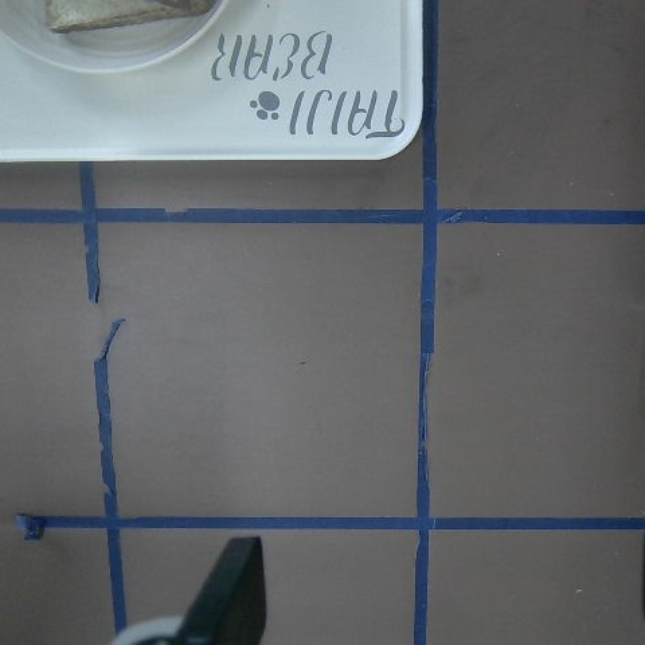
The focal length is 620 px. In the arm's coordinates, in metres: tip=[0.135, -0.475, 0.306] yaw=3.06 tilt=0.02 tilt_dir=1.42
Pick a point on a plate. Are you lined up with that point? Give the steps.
Plate: at (139, 46)
Where the gripper would land: (421, 352)
Gap right in the image ≈ -0.191 m
Gap up in the image ≈ 0.219 m
Image right, in the arm's axes = (cos(yaw), sin(yaw)) = (cos(3.06), sin(3.06)) = (-0.997, 0.082)
Image up, in the arm's axes = (-sin(yaw), cos(yaw)) = (-0.082, -0.997)
Move = gap right · image right + gap up · image up = -0.191 · (-0.997, 0.082) + 0.219 · (-0.082, -0.997) = (0.172, -0.234) m
Goal = tip + move = (0.135, -0.475) + (0.172, -0.234) = (0.307, -0.709) m
Length of the move = √(0.172² + (-0.234)²) = 0.290 m
Lined up (within 0.02 m)? 0.290 ≥ 0.02, so no
